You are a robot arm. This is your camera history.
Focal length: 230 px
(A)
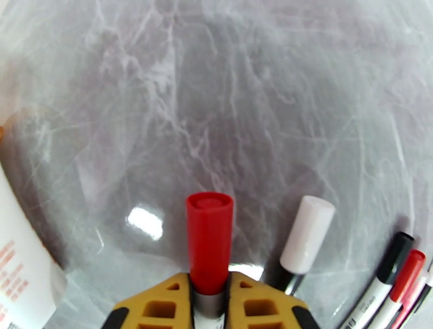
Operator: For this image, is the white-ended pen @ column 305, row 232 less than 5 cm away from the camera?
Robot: no
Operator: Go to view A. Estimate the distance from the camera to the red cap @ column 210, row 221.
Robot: 6.9 cm
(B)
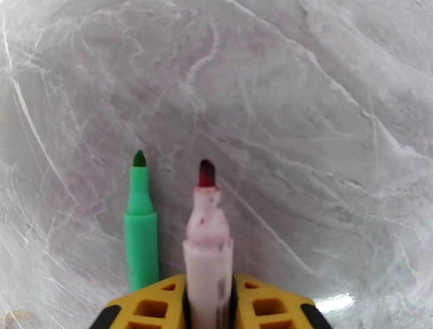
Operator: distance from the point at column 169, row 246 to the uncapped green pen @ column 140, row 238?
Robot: 1.6 cm
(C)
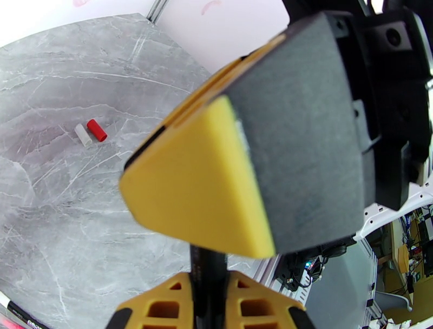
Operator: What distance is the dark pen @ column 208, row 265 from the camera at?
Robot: 7.8 cm
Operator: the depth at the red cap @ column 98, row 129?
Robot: 31.7 cm
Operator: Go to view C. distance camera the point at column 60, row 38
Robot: 36.1 cm
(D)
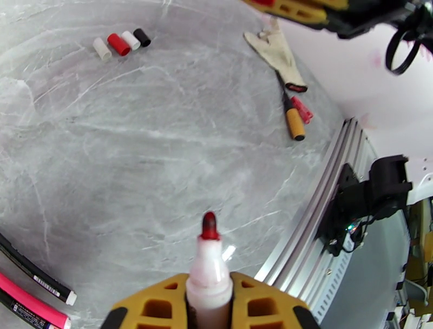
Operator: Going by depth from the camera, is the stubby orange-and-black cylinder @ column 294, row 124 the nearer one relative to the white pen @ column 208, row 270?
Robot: no
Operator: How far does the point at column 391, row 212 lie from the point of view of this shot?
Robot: 25.8 cm
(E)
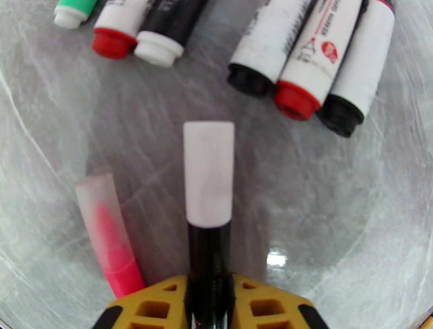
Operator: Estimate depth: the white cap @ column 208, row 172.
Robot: 6.5 cm
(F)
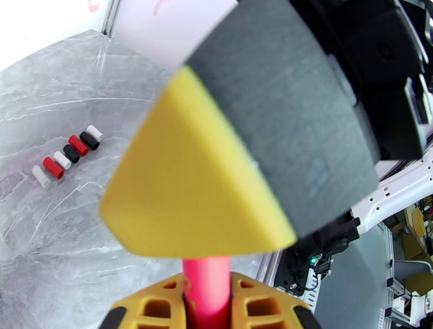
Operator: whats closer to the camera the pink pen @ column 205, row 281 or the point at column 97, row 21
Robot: the pink pen @ column 205, row 281
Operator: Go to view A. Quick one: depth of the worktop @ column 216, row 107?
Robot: 8.7 cm
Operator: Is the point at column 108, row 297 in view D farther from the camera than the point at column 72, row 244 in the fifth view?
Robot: yes
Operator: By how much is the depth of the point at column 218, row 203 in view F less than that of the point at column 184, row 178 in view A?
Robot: 5.8 cm
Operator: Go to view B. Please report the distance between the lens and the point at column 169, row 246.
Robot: 9.9 cm
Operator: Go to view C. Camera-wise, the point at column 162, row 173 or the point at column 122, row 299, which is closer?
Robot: the point at column 162, row 173
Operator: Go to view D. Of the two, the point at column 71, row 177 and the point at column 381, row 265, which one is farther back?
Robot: the point at column 381, row 265
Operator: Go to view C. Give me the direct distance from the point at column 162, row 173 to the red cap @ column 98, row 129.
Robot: 32.5 cm
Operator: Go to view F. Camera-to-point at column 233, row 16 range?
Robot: 3.2 cm
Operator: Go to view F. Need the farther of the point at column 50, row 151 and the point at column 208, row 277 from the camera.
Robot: the point at column 50, row 151
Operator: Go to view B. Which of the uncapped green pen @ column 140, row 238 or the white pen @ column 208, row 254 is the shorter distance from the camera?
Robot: the white pen
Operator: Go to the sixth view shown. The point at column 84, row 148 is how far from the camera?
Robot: 31.4 cm
